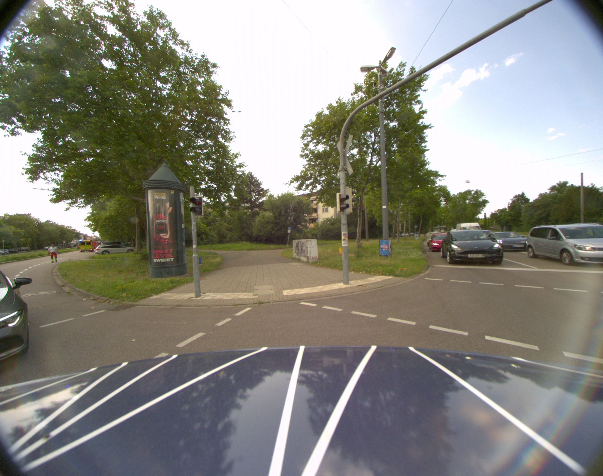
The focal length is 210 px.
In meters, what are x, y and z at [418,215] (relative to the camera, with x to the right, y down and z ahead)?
(31.50, -6.70, 57.59)

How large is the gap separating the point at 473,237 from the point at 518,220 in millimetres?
82771

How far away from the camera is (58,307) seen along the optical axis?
6.11 meters

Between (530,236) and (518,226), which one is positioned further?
(518,226)

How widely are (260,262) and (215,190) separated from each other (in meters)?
6.76

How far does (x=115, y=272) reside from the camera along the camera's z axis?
38.3ft

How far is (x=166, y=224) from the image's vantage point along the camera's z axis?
9.47m

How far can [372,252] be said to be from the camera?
670 inches

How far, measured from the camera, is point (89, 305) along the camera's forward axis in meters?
6.36

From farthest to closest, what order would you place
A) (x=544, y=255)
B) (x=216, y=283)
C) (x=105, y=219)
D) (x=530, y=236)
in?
1. (x=105, y=219)
2. (x=530, y=236)
3. (x=544, y=255)
4. (x=216, y=283)

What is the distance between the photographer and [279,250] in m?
26.5

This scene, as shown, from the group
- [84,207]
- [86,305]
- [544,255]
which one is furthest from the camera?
[84,207]

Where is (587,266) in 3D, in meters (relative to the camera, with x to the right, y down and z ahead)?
(10.24, 0.96, 7.61)

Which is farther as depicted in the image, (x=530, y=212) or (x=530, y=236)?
(x=530, y=212)

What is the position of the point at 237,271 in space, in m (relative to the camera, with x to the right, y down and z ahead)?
(-3.72, 1.76, 12.16)

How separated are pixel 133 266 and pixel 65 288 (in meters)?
5.42

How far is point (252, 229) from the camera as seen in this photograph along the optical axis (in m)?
36.7

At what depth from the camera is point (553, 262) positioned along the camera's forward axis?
9692mm

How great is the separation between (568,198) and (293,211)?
5593 cm

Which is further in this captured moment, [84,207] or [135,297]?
[84,207]

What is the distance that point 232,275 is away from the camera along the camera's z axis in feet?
34.9

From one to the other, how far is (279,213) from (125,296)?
27.5 m

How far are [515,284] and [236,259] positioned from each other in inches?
662
